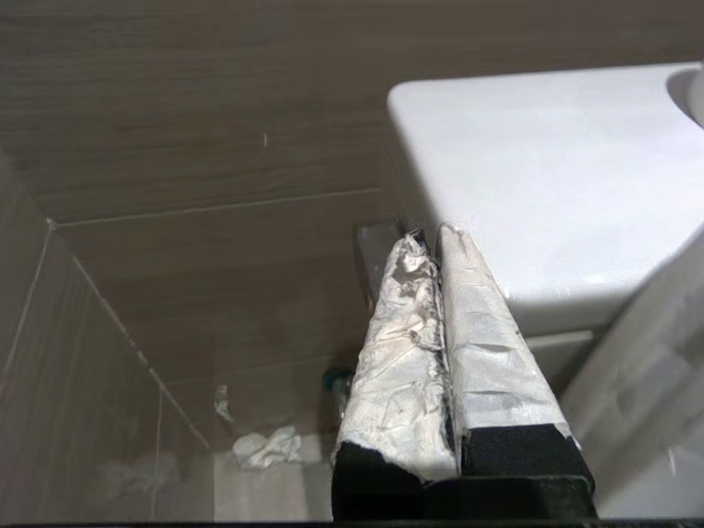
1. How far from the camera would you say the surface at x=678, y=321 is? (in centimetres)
17 centimetres
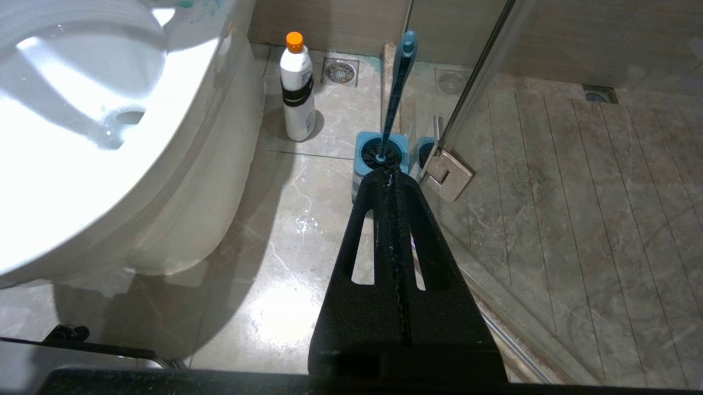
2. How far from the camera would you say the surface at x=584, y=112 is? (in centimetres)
33 centimetres
